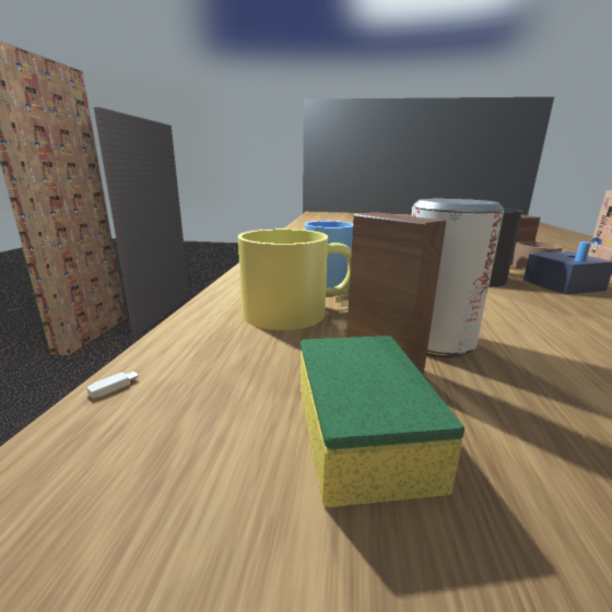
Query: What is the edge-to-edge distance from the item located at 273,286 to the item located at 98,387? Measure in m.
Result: 0.121
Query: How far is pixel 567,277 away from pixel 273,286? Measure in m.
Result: 0.378
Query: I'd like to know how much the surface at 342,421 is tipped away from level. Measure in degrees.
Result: 0
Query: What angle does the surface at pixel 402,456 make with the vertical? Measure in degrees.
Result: 0
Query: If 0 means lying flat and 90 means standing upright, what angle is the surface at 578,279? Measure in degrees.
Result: 90
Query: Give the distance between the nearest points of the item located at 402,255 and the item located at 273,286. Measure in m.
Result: 0.063
